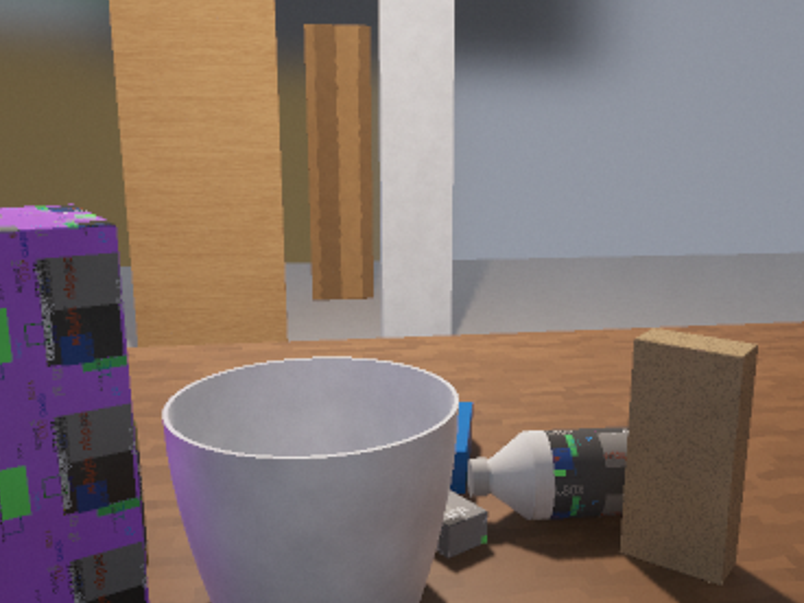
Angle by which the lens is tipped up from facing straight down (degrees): 77
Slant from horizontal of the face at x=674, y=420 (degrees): 90
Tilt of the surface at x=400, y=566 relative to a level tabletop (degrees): 78
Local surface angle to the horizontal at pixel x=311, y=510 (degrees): 85
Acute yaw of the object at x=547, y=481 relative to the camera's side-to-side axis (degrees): 4
